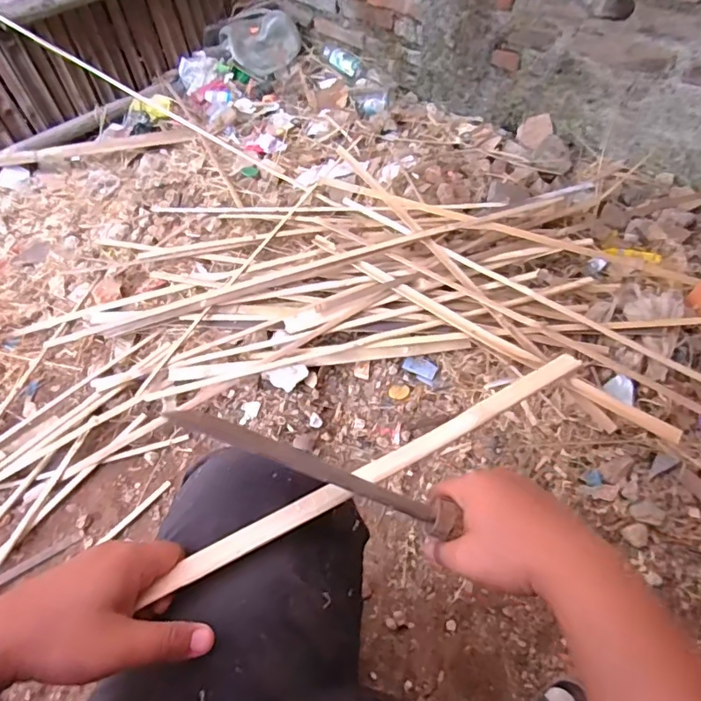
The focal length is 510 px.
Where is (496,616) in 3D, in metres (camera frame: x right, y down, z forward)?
(0.207, 0.378, 0.726)

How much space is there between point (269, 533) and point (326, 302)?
63.8 centimetres

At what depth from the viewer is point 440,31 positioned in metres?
1.31

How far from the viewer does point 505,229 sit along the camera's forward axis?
1015 mm

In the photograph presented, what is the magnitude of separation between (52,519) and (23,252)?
0.67 meters

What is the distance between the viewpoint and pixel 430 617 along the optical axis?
0.73 m

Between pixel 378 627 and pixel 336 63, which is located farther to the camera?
pixel 336 63

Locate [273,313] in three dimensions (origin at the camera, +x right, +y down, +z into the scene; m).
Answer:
(-0.151, -0.073, 1.003)

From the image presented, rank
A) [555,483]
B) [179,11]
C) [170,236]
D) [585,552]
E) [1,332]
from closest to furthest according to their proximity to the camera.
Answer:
[585,552] → [555,483] → [1,332] → [170,236] → [179,11]

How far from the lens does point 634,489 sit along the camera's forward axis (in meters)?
0.81

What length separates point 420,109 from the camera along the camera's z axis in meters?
1.41

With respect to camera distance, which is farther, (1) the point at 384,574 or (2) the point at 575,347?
(2) the point at 575,347

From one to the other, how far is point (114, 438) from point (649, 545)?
2.964ft

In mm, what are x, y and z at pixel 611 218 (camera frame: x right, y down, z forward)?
(580, -293, 1136)

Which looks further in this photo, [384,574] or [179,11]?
[179,11]

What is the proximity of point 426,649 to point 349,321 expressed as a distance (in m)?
0.55

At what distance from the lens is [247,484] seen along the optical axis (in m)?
0.42

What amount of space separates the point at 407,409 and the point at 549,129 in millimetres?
835

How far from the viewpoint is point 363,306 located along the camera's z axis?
0.97 metres

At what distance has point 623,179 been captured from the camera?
3.725ft

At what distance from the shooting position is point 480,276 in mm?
997

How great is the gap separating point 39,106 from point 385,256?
1.08 metres

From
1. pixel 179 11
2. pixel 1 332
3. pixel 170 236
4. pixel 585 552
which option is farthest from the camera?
pixel 179 11
